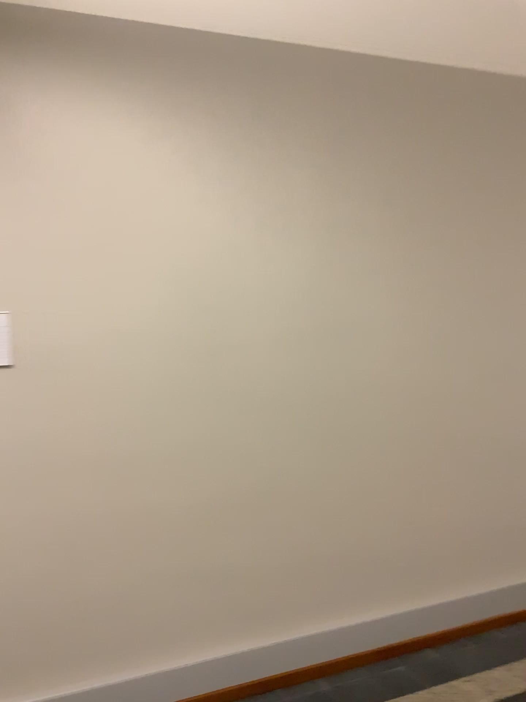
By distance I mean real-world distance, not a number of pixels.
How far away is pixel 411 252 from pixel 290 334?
824 millimetres

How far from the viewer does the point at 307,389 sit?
280cm

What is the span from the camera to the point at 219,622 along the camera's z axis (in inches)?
103

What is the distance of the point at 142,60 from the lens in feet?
8.42

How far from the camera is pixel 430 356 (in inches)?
121

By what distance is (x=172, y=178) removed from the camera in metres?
2.60

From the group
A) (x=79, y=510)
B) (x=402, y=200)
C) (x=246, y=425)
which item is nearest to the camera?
(x=79, y=510)

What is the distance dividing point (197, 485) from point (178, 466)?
0.42 feet

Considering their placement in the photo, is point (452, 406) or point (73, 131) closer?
point (73, 131)

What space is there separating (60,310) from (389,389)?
1.63m

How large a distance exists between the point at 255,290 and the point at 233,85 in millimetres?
966

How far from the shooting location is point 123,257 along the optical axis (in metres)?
2.51

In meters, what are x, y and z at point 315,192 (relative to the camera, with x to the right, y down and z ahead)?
(0.26, -0.74, 2.85)

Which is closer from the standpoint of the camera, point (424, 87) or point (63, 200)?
point (63, 200)

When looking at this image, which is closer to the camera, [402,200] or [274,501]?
[274,501]

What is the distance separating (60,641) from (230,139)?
229 cm

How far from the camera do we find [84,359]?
243cm

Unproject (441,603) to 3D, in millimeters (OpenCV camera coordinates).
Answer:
(928, 1344, 3012)

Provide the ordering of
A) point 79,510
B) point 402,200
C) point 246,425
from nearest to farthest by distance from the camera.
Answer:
point 79,510
point 246,425
point 402,200

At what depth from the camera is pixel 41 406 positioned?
7.74 feet

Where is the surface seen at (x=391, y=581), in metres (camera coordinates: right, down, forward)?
(0.66, 1.20, 2.94)

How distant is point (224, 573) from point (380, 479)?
898mm

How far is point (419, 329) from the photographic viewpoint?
3.06m
